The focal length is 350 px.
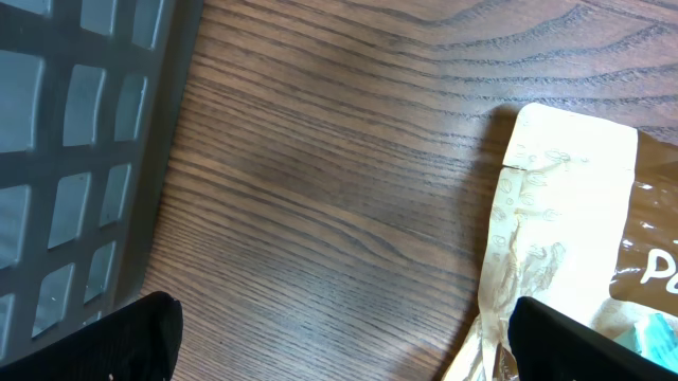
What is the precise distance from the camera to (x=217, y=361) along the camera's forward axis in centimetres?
20.8

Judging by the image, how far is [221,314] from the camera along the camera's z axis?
0.662 ft

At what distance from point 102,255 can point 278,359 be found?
11.1 cm

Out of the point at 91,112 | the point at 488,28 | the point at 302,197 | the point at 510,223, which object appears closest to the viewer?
the point at 91,112

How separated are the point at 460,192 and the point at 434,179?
0.014 meters

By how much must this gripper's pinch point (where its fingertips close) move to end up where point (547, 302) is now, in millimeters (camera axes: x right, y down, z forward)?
(77, 7, 30)

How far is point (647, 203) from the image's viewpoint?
4.76 inches

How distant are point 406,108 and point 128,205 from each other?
13.4 cm

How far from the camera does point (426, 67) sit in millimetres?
160

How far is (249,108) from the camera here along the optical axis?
0.178 m

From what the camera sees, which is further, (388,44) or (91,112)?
(388,44)

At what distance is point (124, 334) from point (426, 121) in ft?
0.465

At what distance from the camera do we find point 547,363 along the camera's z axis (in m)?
0.080

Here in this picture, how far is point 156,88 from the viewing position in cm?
14.4

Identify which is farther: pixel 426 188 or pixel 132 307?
pixel 426 188

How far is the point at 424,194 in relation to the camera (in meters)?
0.170

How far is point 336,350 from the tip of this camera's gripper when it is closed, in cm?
11.3

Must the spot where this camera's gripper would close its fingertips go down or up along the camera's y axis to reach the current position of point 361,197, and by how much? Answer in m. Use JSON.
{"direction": "up", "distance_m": 0.031}

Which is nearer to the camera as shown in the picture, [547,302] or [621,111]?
[547,302]

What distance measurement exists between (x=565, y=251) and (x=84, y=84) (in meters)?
0.171

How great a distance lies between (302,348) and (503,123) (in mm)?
161

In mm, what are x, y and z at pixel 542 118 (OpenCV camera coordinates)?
(79, -29, 133)

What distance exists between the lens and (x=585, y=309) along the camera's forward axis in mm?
123

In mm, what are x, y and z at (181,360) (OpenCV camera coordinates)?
(-99, 105, 213)

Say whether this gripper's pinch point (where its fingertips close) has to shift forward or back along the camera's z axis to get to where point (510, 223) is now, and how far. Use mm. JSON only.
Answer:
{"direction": "forward", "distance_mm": 37}

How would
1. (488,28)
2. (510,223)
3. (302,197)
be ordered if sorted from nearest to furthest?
(510,223) → (488,28) → (302,197)

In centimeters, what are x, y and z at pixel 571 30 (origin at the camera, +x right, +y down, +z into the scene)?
(10.0, -7.0, 14.8)
